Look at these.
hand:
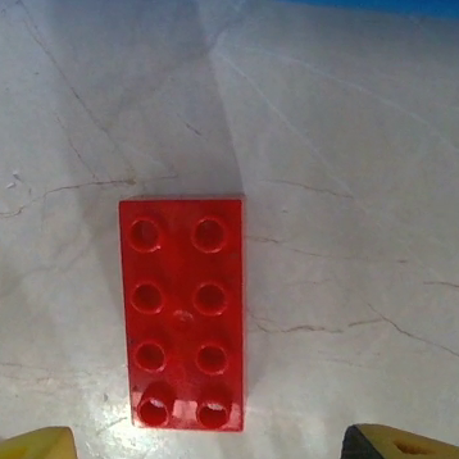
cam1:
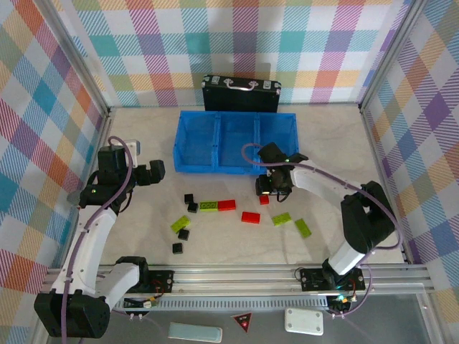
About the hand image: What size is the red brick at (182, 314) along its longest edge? 6.3 cm
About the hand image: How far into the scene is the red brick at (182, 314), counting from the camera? 13.0 cm
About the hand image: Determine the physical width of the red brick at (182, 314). 3.1 cm
